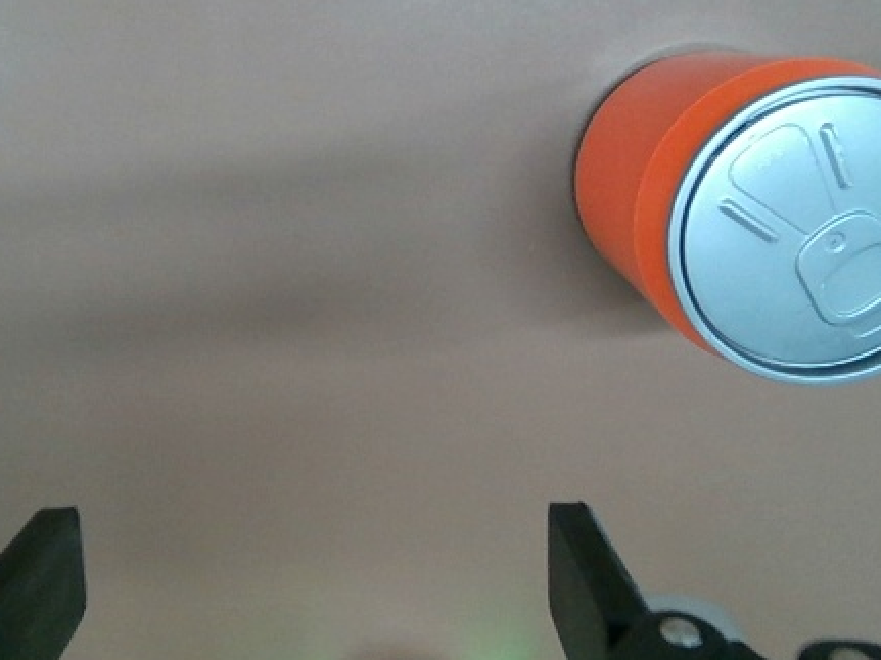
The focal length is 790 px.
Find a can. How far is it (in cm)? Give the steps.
Pixel: (798, 205)
Opposite edges: (711, 351), (855, 64)
Span in the image = √((855 − 711)² + (351 − 64)²) = 321 px
True span ≈ 16.3 cm
Depth = focal length × true span / span in the image = 790 × 16.3 / 321 = 40.1 cm
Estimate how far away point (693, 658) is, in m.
0.099
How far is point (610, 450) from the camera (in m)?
0.661
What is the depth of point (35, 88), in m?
0.617
